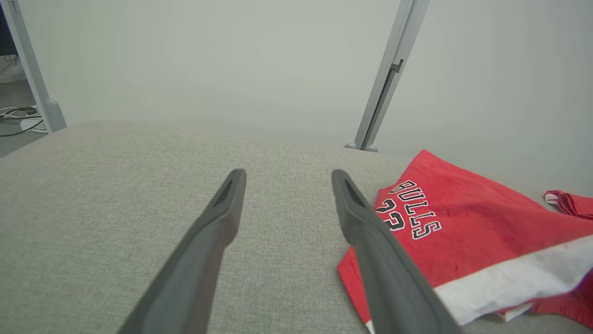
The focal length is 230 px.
Q1. What's the front-to-back distance from the surface at (148, 241) to the surface at (166, 103), relative to the camera, in inches? Return JSON.
A1. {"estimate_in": 19}

Q2. What's the range from the camera to the surface at (172, 103), in inches? Return JSON.
A2. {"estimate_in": 26}

Q3. Answer this for the image: the surface at (546, 152) closer to the camera than the surface at (341, 293)? Return JSON.
A3. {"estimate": false}

